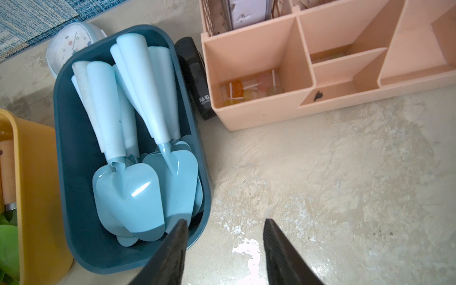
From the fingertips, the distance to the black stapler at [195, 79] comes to 174 mm.
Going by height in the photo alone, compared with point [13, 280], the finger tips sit higher.
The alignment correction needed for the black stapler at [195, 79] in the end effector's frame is 41 mm left and 62 mm up.
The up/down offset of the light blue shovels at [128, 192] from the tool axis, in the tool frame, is 34 mm down.
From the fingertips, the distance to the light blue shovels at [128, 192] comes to 128 mm.
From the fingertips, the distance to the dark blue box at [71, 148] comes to 223 mm.
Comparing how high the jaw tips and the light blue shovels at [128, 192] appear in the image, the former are lower.
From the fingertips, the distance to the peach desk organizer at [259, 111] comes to 102 mm.
